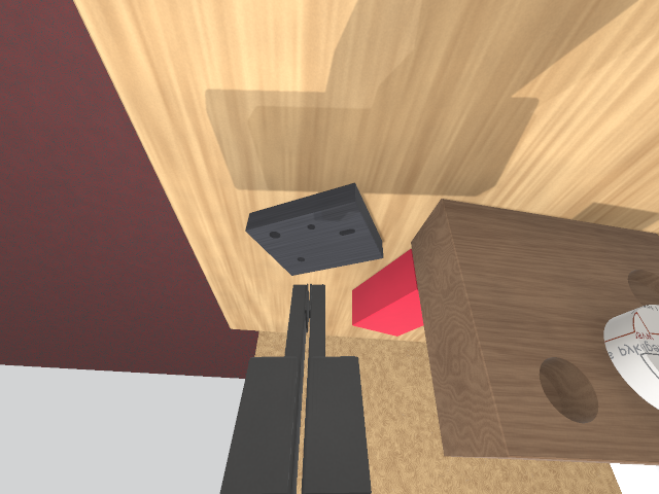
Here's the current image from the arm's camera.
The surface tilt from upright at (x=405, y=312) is 90 degrees.
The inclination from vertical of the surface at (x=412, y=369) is 0 degrees.
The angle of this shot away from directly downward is 55 degrees.
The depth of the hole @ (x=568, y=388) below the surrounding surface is 18 millimeters.
